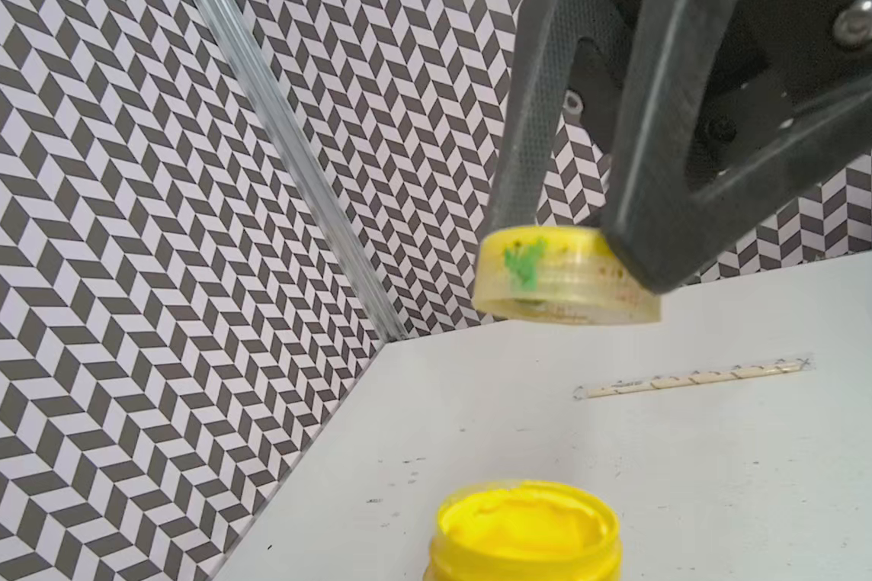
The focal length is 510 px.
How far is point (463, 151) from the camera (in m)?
0.682
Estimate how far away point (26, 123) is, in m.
0.457
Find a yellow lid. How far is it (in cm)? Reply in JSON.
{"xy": [549, 273], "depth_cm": 8.1}
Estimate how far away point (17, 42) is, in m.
0.458
